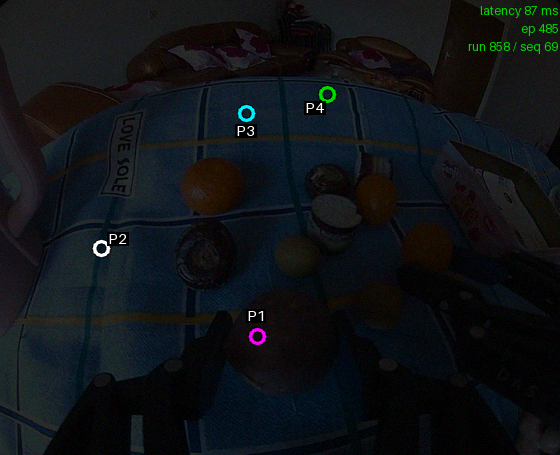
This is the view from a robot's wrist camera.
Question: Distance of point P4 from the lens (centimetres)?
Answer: 24 centimeters

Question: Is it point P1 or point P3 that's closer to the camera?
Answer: Point P1

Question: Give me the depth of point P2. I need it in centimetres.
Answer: 15 centimeters

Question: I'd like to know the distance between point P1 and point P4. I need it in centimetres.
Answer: 25 centimeters

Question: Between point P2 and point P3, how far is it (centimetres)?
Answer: 17 centimeters

